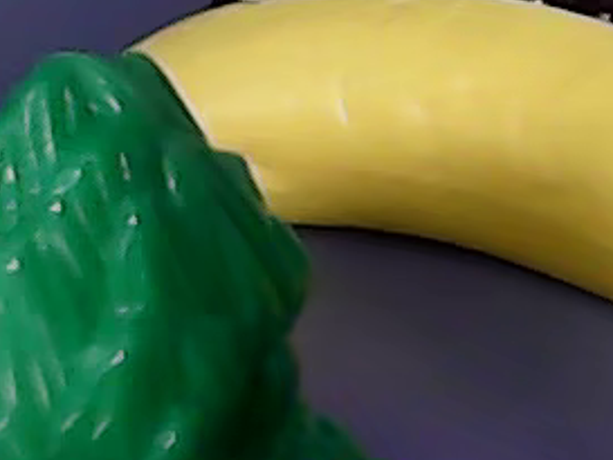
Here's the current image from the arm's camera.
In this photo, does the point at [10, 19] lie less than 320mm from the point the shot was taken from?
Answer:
yes
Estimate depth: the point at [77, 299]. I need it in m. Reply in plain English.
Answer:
The point at [77, 299] lies at roughly 0.082m from the camera.
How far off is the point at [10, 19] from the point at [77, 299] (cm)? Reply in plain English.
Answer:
A straight line from the point at [77, 299] to the point at [10, 19] would be 17.3cm long.
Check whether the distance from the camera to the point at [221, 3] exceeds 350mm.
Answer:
no
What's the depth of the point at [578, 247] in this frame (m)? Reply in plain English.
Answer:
From the lens, the point at [578, 247] is about 0.192m away.
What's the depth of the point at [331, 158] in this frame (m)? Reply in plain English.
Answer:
From the lens, the point at [331, 158] is about 0.209m away.
